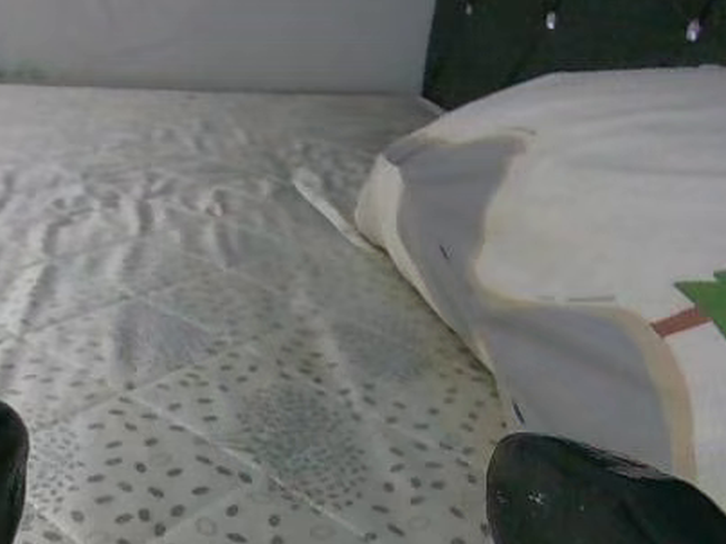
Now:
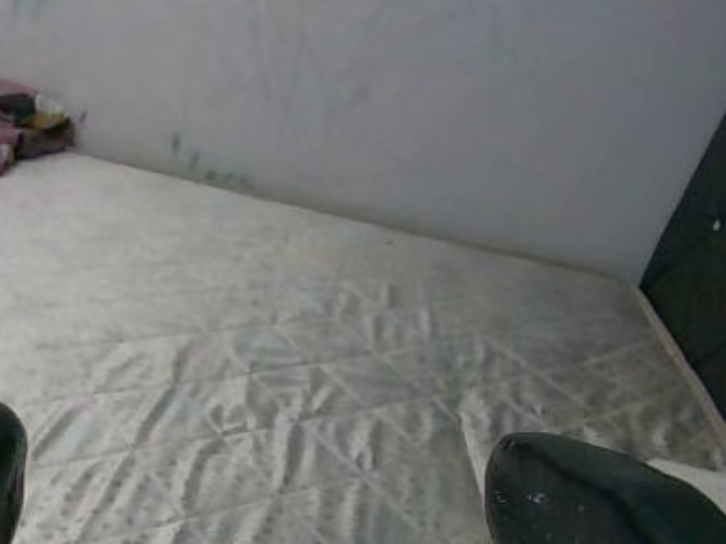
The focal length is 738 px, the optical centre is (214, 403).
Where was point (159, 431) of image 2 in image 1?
[3, 218]
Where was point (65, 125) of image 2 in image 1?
out of view
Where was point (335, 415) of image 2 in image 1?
[177, 193]
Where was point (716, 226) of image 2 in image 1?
[467, 10]
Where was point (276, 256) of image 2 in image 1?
[83, 115]
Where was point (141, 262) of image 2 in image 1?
out of view
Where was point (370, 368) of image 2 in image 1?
[200, 165]
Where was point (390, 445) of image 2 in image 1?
[234, 201]
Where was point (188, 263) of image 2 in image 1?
out of view
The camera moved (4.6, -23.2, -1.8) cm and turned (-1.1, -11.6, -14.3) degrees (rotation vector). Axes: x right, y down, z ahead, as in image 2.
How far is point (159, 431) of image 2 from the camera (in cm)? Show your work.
Same point in image 1: (3, 218)
Lens distortion: small
Corrected for the turn = (3, 218) rotated by (1.1, 11.6, 14.3) degrees = (208, 182)
Disparity in y = 182 - 431 = -249 px
Pixels from centre = 182 - 403 = -221 px
Depth = (focal length * move down - pixels from centre * move ahead) / disparity = (738 * (-23.2) - (-221) * (-1.8)) / (-249) = (-17121.6 - 397.8) / (-249) = -17519.4 / (-249) = 70.4 cm
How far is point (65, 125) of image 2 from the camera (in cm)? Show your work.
Same point in image 1: out of view, so can't triangulate
Depth by eye ≈ 132.6 cm
